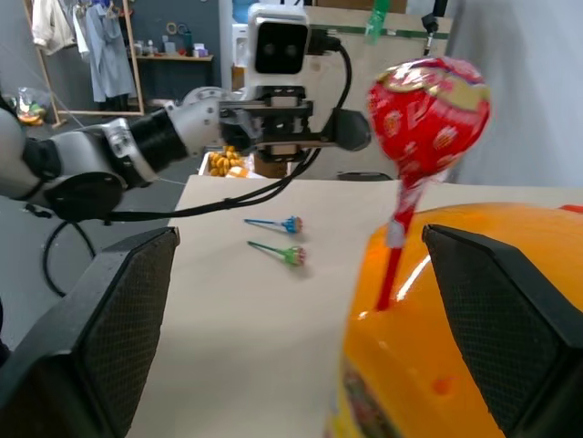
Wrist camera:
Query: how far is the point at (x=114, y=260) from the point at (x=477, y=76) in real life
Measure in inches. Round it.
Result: 4 in
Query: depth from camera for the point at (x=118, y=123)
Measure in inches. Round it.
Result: 14 in
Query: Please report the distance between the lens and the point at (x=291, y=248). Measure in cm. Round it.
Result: 45 cm
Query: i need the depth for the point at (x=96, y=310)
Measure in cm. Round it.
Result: 6 cm
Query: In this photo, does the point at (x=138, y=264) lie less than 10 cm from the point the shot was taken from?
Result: Yes
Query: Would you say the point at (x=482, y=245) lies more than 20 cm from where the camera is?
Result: No
